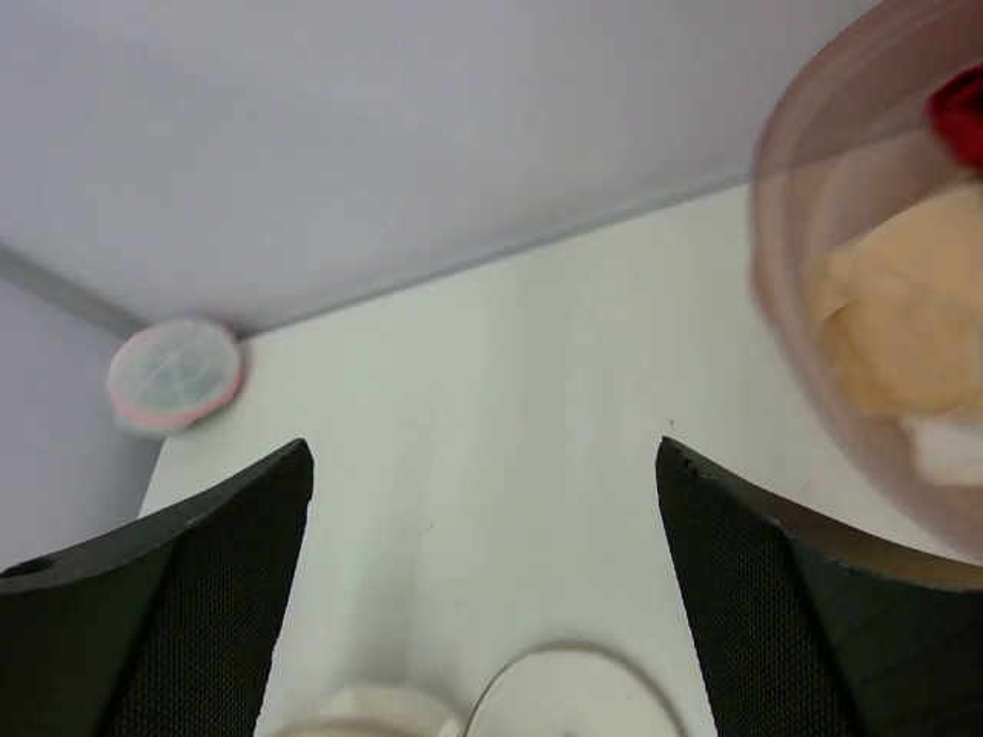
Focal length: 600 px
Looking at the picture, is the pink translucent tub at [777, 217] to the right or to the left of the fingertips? right
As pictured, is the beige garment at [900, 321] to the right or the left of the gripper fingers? right
